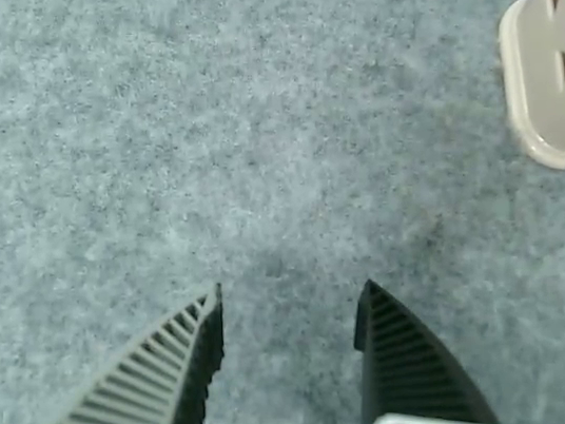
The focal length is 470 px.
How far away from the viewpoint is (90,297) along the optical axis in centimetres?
14.8

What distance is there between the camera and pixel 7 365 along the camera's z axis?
144 mm

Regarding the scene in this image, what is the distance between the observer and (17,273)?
0.493 ft

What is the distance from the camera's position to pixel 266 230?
152 mm

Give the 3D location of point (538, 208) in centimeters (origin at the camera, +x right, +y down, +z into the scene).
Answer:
(8.1, -0.1, 15.2)

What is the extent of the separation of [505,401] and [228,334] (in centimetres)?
8.3

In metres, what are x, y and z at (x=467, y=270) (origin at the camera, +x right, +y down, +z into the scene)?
(0.057, 0.018, 0.148)

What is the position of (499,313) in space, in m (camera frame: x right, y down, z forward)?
(0.065, 0.031, 0.145)

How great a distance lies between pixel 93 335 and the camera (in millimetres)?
145

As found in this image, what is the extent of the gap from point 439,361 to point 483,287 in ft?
0.193

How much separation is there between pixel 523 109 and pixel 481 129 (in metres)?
0.014

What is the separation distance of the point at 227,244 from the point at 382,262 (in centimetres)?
4.9

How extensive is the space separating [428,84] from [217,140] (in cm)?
7.4

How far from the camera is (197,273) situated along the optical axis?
0.149 meters

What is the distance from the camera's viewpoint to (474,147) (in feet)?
0.517

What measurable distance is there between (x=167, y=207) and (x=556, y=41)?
128 millimetres

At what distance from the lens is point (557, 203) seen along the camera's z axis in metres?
0.152

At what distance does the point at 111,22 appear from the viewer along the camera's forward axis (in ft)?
0.566
